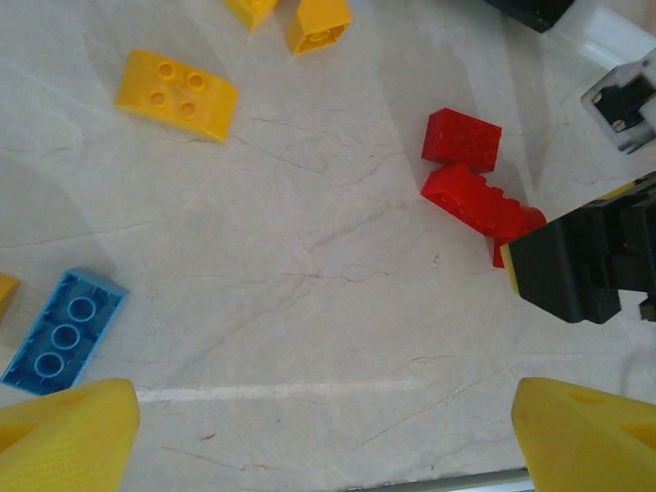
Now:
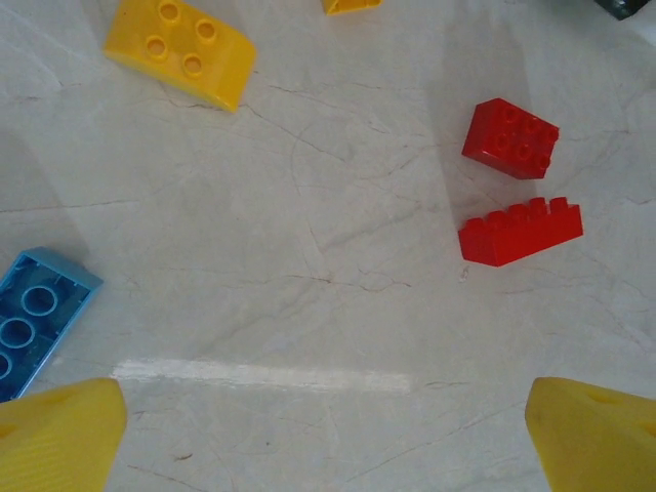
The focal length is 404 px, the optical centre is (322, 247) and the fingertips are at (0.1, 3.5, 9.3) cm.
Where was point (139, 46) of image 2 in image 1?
[144, 99]
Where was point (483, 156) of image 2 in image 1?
[439, 157]
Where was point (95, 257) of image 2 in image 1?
[121, 272]
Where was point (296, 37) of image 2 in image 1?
[270, 76]
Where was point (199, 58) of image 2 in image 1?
[192, 104]
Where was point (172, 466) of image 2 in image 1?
[199, 445]
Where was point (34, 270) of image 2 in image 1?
[74, 285]
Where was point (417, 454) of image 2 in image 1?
[412, 422]
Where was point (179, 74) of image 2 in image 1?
[177, 117]
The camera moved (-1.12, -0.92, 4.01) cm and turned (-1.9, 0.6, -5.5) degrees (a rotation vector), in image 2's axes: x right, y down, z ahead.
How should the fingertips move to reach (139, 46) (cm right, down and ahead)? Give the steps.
Same point in image 1: (144, 99)
Lens distortion: small
Corrected for the turn = (144, 99) rotated by (1.9, -0.6, 5.5) degrees = (152, 66)
Parallax in y = 66 − 46 = 20 px
Pixels from centre = 66 − 247 = -181 px
Depth = (focal length × move down − pixels from centre × move ahead) / parallax = (404 × (-0.92) − (-181) × 4.01) / 20 = (-371.68 − (-725.81)) / 20 = 354.13 / 20 = 17.7 cm
Right of the camera = (x − centre x) × depth / focal length = (139 − 322) × 17.7 / 404 = -8.0 cm
Down from the camera = (y − centre y) × depth / focal length = (46 − 247) × 17.7 / 404 = -8.8 cm
Offset = (right, down, depth) − fingertips = (-8.0, -8.8, 17.7) − (0.1, 3.5, 9.3) = (-8.1, -12.3, 8.4) cm
Would the fingertips close on that exact spot? no
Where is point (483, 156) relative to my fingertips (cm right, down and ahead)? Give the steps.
Same point in image 1: (439, 157)
Lens distortion: small
Corrected for the turn = (439, 157) rotated by (1.9, -0.6, 5.5) degrees = (444, 155)
Parallax in x = 444 − 483 = -39 px
Pixels from centre = 444 − 322 = 122 px
Depth = (focal length × move right − pixels from centre × move ahead) / parallax = (404 × (-1.12) − 122 × 4.01) / (-39) = (-452.48 − 489.22) / (-39) = -941.7 / (-39) = 24.1 cm
Right of the camera = (x − centre x) × depth / focal length = (483 − 322) × 24.1 / 404 = 9.6 cm
Down from the camera = (y − centre y) × depth / focal length = (156 − 247) × 24.1 / 404 = -5.4 cm
Offset = (right, down, depth) − fingertips = (9.6, -5.4, 24.1) − (0.1, 3.5, 9.3) = (9.5, -8.9, 14.8) cm
Would the fingertips close on that exact spot? no
